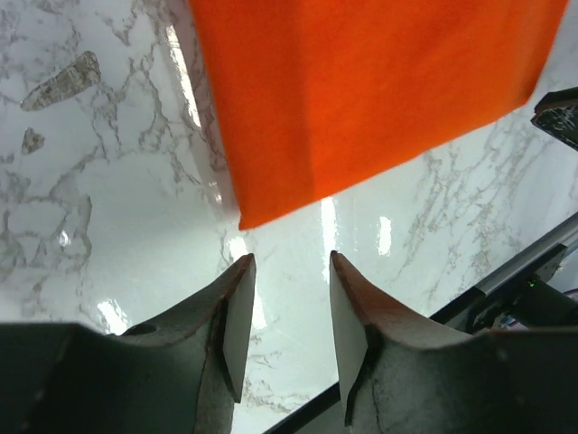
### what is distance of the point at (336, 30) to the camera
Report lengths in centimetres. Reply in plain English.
From the lens, the point at (336, 30) is about 13.0cm away.

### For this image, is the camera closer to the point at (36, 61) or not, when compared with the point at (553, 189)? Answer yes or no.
Yes.

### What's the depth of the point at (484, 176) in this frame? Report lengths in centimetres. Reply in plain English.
The point at (484, 176) lies at roughly 28.3cm from the camera.

